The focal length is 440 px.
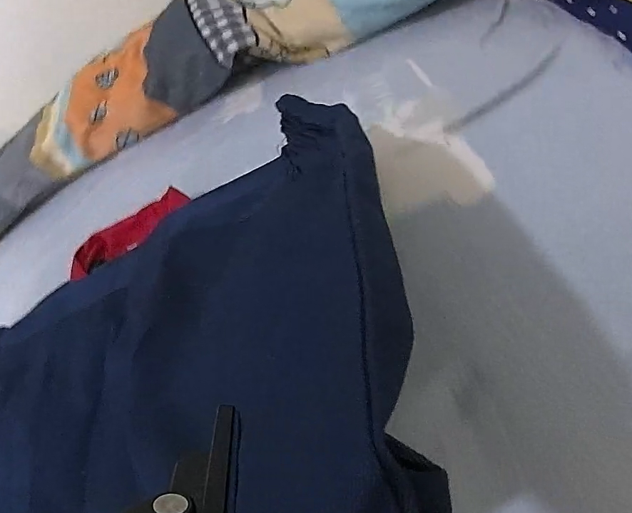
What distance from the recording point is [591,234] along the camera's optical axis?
22.7cm

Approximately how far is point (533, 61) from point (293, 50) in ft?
0.986

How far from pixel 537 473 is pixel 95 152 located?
2.349ft

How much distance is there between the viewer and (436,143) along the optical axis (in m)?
0.329

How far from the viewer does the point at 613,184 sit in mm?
238

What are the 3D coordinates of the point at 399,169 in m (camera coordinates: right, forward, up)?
(0.065, 0.331, 0.067)

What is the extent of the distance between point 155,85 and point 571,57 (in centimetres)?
52.2

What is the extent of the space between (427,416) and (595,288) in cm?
11.9

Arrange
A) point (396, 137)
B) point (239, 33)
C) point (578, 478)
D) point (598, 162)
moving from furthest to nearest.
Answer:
point (239, 33) → point (396, 137) → point (598, 162) → point (578, 478)

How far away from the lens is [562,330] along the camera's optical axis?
204 mm

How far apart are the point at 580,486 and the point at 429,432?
85 mm

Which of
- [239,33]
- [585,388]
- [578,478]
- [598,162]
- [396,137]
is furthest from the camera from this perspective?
[239,33]

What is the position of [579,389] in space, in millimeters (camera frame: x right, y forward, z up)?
(134, 182, -61)

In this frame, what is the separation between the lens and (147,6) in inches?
37.25

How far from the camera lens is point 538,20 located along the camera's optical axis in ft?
1.241

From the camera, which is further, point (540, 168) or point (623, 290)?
point (540, 168)

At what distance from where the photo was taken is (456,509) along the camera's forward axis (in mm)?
174

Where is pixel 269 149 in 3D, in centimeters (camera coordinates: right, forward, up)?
(-4.6, 44.0, 11.1)

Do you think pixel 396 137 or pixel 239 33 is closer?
pixel 396 137

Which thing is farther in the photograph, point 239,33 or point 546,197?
point 239,33

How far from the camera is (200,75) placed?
21.29 inches

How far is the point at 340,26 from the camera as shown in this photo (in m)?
0.486

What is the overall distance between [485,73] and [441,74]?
4.5 cm
